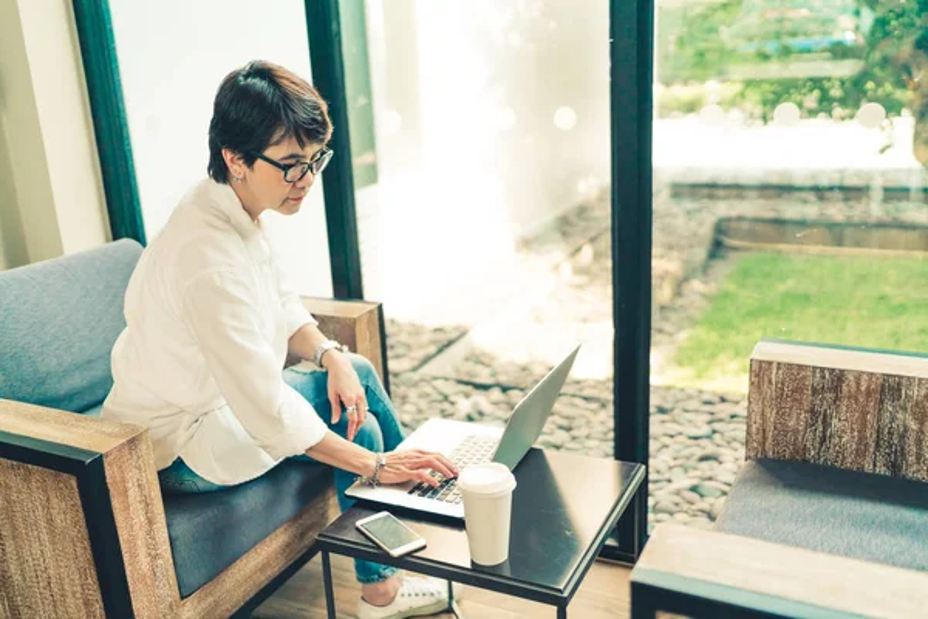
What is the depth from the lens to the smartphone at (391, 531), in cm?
145.9
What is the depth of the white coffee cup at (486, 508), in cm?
131.9
